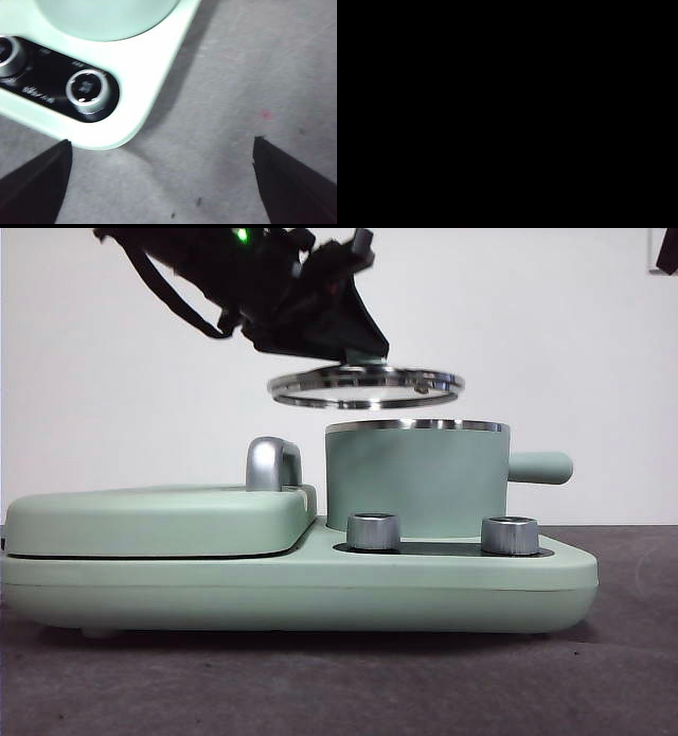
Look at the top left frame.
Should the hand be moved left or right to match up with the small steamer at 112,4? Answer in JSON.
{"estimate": "left"}
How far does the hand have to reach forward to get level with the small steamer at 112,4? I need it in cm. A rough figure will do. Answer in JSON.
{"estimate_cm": 16}
